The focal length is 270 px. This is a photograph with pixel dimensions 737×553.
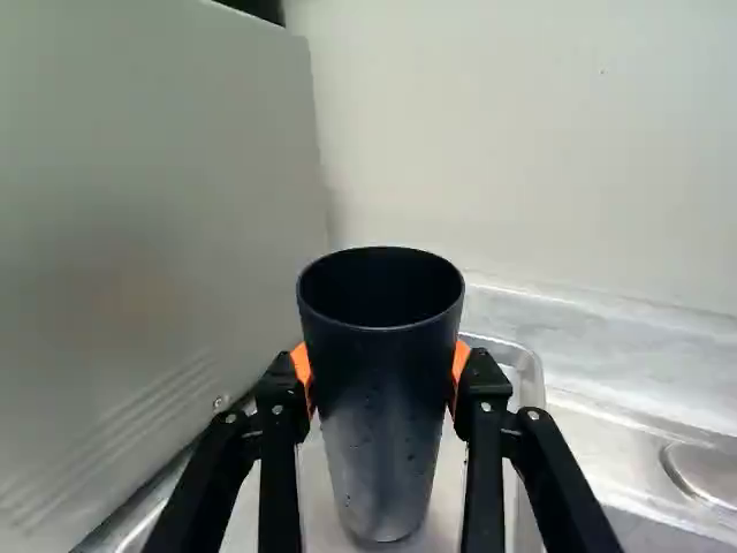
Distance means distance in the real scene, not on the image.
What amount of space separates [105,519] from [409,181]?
381mm

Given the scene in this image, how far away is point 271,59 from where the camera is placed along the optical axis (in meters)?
0.21

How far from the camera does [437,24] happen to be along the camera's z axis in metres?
0.25

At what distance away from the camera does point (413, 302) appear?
0.14 m

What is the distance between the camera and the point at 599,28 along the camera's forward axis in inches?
8.12

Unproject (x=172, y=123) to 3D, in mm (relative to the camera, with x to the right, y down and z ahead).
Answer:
(-124, -98, 162)

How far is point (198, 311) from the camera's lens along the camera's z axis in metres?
0.20

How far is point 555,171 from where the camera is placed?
0.845 feet

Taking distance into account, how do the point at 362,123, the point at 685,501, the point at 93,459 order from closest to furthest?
the point at 93,459 → the point at 685,501 → the point at 362,123

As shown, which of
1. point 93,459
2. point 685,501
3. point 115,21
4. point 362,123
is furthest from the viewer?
point 362,123

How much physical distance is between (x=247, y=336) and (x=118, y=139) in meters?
0.16

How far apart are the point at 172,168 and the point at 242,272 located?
0.09 metres

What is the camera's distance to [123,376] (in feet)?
0.54

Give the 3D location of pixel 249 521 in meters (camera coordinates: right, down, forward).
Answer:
(-0.091, 0.164, 0.191)

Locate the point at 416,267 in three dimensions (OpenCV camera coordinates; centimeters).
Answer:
(1.8, -1.0, 13.7)

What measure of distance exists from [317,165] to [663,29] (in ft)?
0.98

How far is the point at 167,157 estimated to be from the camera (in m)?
0.16

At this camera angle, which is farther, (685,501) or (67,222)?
(685,501)

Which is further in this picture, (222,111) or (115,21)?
(222,111)

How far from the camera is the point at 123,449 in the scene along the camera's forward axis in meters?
0.17

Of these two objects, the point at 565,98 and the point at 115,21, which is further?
the point at 565,98

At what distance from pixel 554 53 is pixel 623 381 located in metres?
0.31

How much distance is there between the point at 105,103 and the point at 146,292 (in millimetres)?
102
